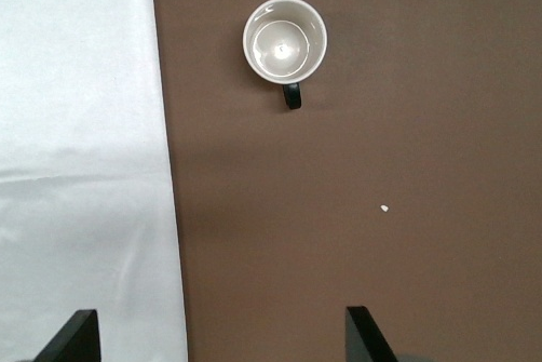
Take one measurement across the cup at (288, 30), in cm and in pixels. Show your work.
Actual size ≈ 10.4 cm
Edge pixels: (266, 79), (302, 2)
Size in pixels = √((302 − 266)² + (79 − 2)²) = 85 px
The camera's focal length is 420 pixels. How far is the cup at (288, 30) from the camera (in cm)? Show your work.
Depth = focal length × actual size / size in pixels = 420 × 10.4 / 85 = 51.4 cm
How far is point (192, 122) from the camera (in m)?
0.570
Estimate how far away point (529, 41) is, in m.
0.538
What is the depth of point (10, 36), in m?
0.559
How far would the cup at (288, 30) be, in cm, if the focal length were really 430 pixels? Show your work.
Depth = focal length × actual size / size in pixels = 430 × 10.4 / 85 = 52.6 cm
